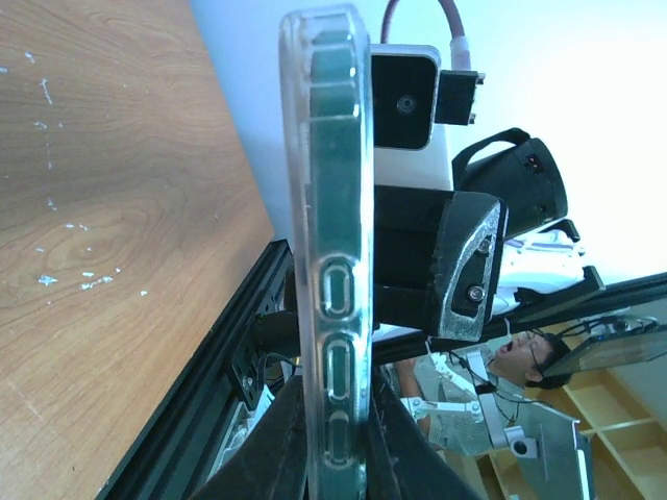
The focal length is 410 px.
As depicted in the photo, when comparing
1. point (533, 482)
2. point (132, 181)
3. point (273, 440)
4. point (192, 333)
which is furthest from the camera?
point (533, 482)

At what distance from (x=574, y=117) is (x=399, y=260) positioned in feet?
2.139

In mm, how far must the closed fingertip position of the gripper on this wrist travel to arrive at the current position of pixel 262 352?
422

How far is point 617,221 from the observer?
2.429ft

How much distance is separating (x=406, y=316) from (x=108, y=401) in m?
0.211

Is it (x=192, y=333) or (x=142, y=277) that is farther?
(x=192, y=333)

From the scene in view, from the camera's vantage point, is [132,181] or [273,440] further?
[132,181]

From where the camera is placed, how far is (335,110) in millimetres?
54

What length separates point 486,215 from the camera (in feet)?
0.525

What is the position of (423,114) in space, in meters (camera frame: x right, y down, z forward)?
(0.042, -0.061, 0.181)

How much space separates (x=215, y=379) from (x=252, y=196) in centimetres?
36.9

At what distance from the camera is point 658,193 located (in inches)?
28.09

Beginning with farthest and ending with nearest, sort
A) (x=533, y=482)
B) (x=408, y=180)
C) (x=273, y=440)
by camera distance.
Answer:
(x=533, y=482) → (x=408, y=180) → (x=273, y=440)

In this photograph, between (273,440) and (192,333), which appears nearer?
(273,440)

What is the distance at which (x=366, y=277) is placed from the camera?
0.062 metres

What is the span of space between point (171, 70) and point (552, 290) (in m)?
0.529

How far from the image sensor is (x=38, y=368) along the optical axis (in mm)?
228

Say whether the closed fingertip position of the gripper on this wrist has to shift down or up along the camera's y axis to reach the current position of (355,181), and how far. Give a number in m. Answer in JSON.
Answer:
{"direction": "up", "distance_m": 0.044}

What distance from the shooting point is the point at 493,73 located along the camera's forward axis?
2.195 feet

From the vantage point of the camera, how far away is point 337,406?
6.9 cm

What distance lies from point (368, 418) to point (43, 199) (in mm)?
281

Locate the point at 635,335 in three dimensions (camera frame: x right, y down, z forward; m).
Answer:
(0.536, 0.149, 0.708)

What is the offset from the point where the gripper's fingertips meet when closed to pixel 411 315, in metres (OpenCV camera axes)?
(0.038, -0.003, 0.105)

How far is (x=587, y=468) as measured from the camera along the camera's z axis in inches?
23.22

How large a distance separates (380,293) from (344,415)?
5.28 inches

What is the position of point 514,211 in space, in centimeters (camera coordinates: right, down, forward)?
(11.2, -2.4, 24.8)

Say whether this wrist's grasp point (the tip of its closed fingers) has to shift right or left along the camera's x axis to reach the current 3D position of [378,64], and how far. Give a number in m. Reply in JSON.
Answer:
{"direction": "right", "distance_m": 0.019}
